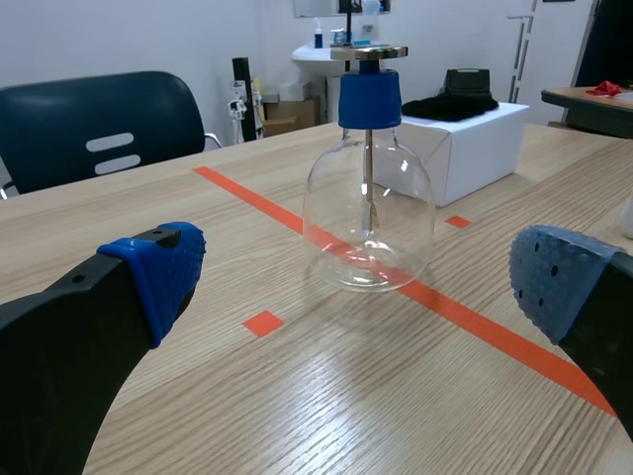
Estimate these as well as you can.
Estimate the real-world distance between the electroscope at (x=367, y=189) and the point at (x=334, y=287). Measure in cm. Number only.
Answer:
8.6
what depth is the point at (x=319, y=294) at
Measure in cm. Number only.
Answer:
28.3
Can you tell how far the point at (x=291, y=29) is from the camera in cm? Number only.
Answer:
246.9
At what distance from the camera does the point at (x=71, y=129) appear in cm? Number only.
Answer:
74.9
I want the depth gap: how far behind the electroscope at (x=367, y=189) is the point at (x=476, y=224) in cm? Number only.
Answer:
12.8
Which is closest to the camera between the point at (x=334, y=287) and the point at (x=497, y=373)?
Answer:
point at (x=497, y=373)
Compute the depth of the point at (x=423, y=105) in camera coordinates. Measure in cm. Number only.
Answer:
43.2
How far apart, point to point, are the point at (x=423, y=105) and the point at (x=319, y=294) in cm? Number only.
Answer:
26.9
